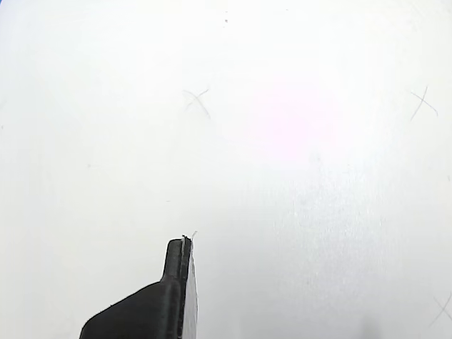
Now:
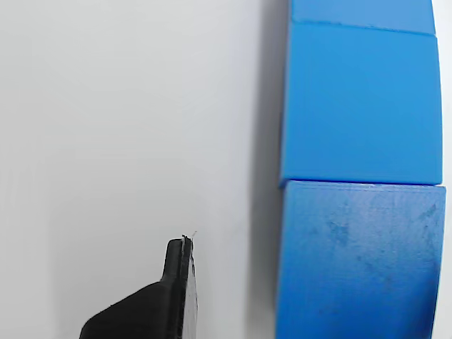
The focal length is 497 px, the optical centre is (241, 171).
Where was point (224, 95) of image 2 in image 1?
out of view
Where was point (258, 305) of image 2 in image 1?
out of view
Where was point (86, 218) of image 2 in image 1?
out of view
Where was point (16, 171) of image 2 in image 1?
out of view
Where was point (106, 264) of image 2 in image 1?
out of view
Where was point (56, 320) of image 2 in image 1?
out of view
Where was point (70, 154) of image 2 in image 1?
out of view
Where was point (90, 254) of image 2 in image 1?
out of view
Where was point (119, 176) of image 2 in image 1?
out of view
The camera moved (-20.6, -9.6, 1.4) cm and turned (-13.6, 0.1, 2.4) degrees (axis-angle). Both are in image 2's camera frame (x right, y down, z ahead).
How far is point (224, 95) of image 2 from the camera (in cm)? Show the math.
Same point in image 1: out of view, so can't triangulate
Depth ≈ 19.8 cm
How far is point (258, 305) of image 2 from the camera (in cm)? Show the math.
Same point in image 1: out of view, so can't triangulate
Depth ≈ 18.9 cm
